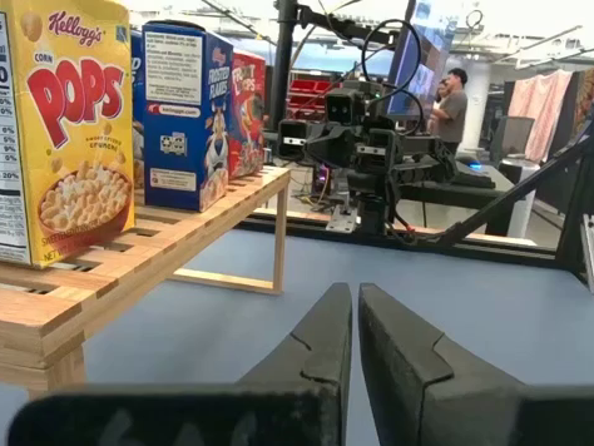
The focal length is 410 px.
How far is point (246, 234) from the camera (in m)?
0.756
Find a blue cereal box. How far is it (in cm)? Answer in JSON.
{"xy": [187, 54], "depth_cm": 25.3}
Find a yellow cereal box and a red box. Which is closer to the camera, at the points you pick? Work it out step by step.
Yellow cereal box: pixel (31, 55), depth ≈ 15.5 cm
Red box: pixel (246, 139), depth ≈ 38.7 cm
Compare the depths: 15.5 < 38.7
Closer: yellow cereal box
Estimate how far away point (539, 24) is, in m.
4.167
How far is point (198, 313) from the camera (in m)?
0.473
